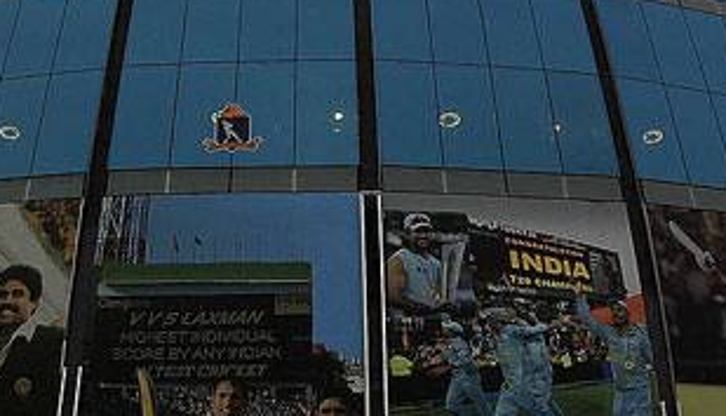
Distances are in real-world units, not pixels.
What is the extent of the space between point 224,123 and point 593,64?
1433 cm

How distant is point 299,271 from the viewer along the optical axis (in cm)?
3557

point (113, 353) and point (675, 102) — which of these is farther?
point (675, 102)

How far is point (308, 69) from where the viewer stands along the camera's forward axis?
129ft

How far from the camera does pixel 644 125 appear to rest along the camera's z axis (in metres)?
40.9

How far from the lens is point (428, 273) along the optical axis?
35976mm

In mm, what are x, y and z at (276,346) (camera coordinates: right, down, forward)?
(-2808, 4428, 34548)

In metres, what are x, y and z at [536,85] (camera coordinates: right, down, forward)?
(6.39, -4.54, 40.58)

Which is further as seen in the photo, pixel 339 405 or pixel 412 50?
pixel 412 50

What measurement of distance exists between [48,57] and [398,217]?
15.0m

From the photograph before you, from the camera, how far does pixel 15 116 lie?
128ft

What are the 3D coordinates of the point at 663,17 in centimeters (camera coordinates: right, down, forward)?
(1206, -769, 4449)

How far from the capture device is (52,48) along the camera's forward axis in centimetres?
4062

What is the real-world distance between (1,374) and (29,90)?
36.2 ft

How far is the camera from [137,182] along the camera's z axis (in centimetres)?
3720

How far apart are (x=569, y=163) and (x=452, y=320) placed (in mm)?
7770

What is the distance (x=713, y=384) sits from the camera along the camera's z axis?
122ft

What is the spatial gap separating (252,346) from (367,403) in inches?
160

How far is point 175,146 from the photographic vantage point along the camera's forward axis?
37.9 m

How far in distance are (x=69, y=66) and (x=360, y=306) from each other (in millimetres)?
14676
